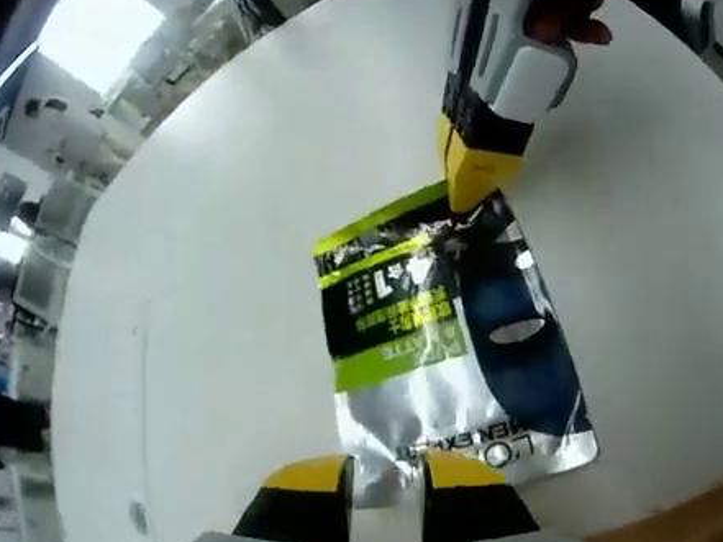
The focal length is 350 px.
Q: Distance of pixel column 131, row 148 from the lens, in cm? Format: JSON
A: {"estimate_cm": 288.9}
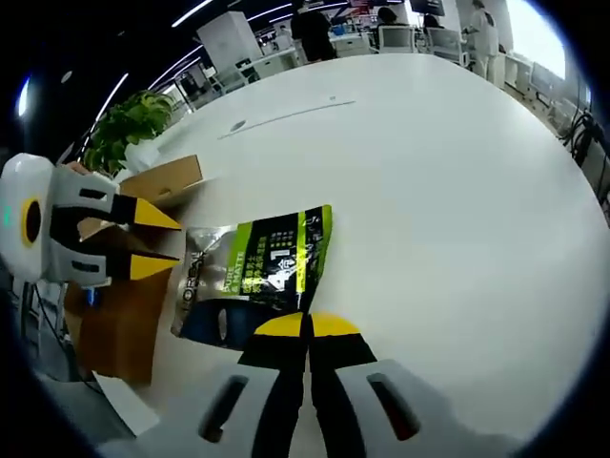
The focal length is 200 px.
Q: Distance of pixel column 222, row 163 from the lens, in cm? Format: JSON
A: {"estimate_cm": 30.1}
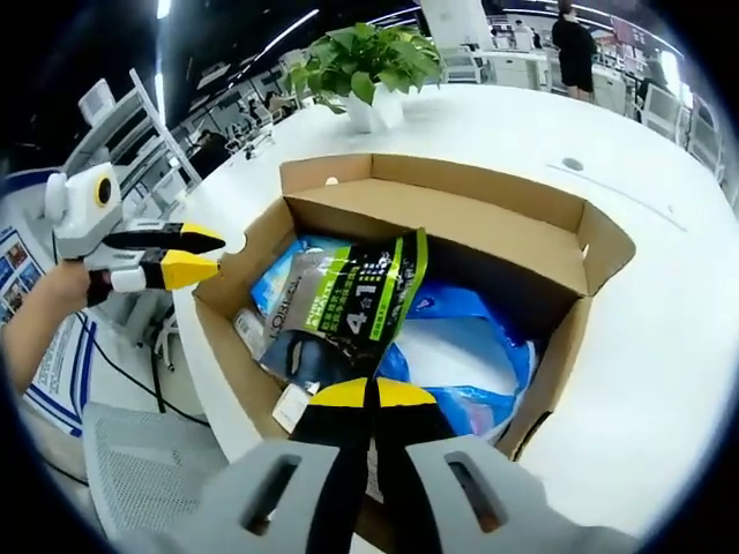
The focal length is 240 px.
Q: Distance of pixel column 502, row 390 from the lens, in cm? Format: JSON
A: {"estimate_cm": 10.8}
